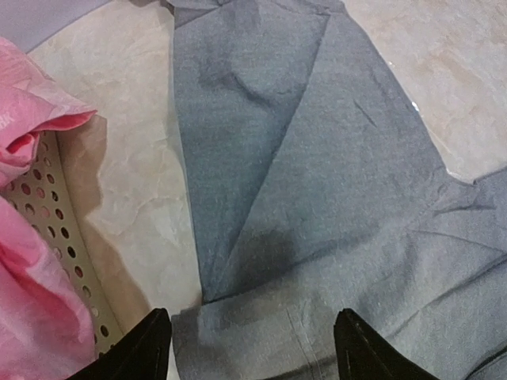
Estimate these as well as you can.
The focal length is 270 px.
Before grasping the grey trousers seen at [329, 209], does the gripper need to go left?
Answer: No
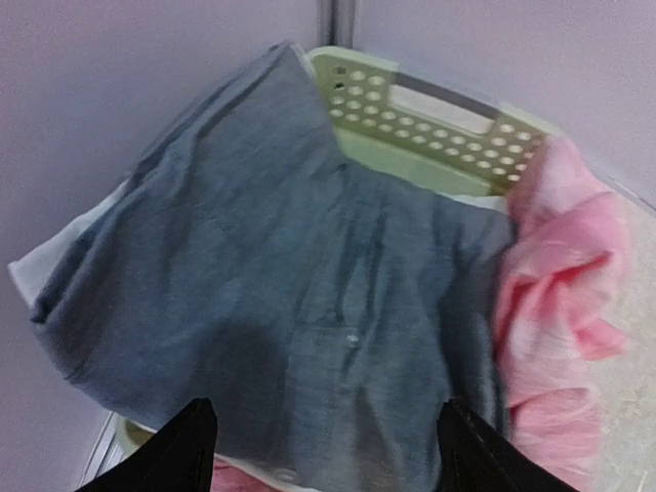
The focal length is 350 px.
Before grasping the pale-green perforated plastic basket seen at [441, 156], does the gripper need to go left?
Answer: No
